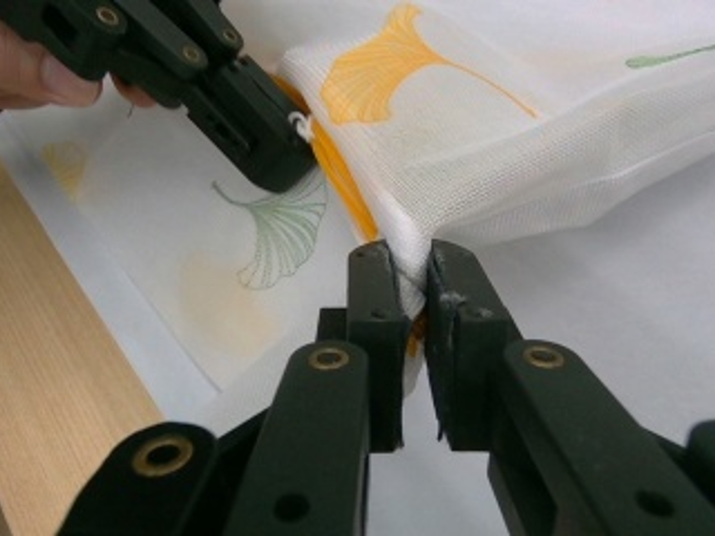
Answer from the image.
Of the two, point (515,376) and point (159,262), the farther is point (159,262).
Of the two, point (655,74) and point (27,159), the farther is point (27,159).
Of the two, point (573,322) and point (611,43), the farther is point (611,43).
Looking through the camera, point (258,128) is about 15.0 centimetres away.
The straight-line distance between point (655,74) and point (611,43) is 6.5 centimetres.
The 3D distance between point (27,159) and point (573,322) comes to 26.8 centimetres.
